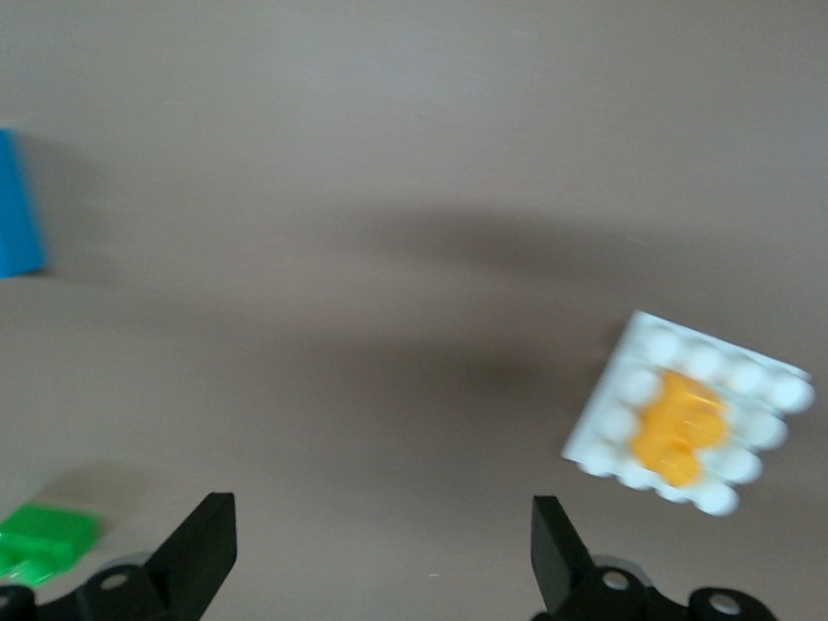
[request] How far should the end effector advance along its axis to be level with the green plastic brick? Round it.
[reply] 23 centimetres more.
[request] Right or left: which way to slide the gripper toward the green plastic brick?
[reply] Left, judging by the image.
